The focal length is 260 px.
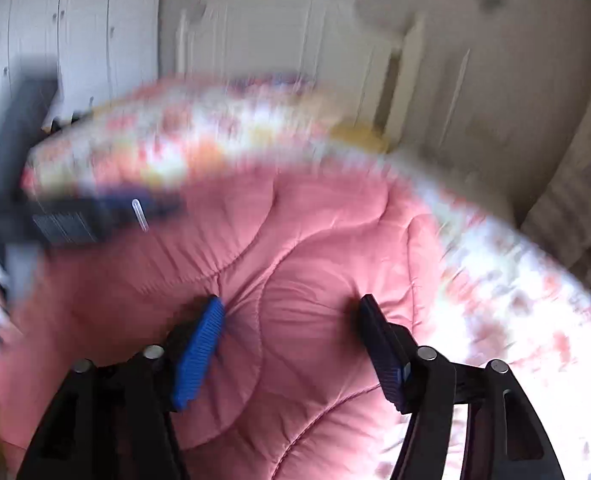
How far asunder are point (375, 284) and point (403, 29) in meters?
1.10

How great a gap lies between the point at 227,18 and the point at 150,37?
848 millimetres

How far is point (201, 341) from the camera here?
3.55 inches

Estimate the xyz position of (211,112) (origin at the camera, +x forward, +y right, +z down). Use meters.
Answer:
(0.415, -0.151, -0.228)

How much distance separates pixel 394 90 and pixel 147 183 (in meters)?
0.97

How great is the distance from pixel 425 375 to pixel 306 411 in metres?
0.05

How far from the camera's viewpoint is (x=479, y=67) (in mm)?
638

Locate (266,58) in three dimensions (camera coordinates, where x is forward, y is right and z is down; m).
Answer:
(1.098, -0.143, -0.918)

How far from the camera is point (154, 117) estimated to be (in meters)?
0.38

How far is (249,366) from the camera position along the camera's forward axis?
0.11 meters

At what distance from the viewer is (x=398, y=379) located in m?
0.07

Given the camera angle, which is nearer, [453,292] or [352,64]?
[453,292]

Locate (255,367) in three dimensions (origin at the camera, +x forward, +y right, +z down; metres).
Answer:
(0.107, -0.018, 0.057)

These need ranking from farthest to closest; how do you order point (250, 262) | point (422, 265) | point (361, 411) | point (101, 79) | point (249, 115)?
point (101, 79)
point (249, 115)
point (422, 265)
point (250, 262)
point (361, 411)

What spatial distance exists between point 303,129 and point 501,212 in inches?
27.95

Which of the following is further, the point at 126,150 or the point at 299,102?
the point at 299,102

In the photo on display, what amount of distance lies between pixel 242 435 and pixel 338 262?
97 millimetres

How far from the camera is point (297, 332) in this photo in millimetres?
116

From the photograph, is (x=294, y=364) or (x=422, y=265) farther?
(x=422, y=265)

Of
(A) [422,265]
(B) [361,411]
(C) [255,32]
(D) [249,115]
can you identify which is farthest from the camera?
(C) [255,32]

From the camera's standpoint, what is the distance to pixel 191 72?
1.43 meters

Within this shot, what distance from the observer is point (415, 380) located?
0.07 m

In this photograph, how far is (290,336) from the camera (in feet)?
0.38
